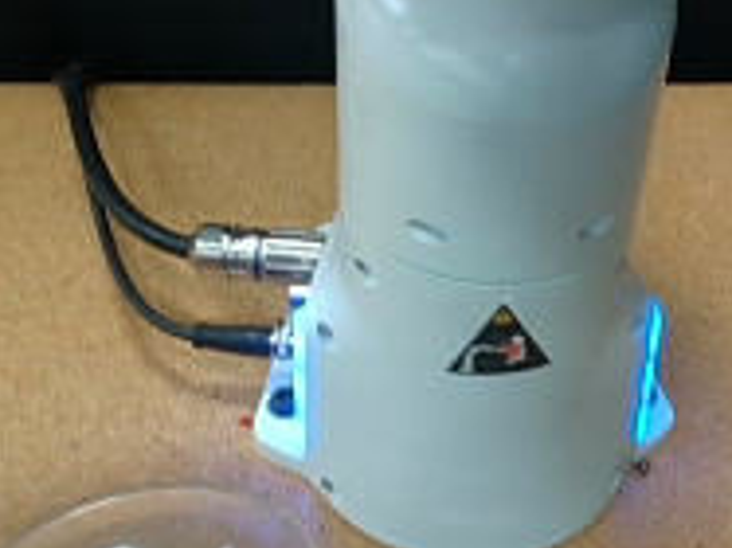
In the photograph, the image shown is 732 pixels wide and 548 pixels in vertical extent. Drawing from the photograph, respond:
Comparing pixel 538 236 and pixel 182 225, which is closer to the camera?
pixel 538 236

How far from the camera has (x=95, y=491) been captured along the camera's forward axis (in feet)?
1.686

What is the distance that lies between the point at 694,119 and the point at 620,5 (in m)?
0.382

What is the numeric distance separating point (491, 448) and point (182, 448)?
149 millimetres

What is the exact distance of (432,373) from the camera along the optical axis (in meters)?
0.432

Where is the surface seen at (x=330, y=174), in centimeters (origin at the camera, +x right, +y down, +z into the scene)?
(-1.9, -5.6, 67.4)

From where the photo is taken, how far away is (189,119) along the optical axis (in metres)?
0.710

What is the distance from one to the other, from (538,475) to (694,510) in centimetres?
8.5

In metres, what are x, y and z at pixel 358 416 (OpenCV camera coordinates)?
(-0.003, 0.055, 0.465)

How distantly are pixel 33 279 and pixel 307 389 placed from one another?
18.8cm

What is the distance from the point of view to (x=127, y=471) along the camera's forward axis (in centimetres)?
52.1

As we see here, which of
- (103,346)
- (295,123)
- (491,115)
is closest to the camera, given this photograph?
(491,115)

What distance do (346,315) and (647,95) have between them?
0.141 meters

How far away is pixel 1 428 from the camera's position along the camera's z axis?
538mm

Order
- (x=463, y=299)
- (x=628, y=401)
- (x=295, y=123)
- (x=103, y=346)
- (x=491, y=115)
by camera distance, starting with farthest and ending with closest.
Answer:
(x=295, y=123), (x=103, y=346), (x=628, y=401), (x=463, y=299), (x=491, y=115)

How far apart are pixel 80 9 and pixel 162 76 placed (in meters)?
0.059

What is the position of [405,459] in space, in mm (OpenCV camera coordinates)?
(15, 72, 462)

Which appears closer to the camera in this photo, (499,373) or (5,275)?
(499,373)

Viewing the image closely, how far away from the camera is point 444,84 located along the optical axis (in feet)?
1.161

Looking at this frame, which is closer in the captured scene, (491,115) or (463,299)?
(491,115)

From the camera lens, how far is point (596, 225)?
0.396 metres

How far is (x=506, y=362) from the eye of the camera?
42.5cm

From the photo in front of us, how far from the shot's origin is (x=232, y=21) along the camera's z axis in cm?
71.5
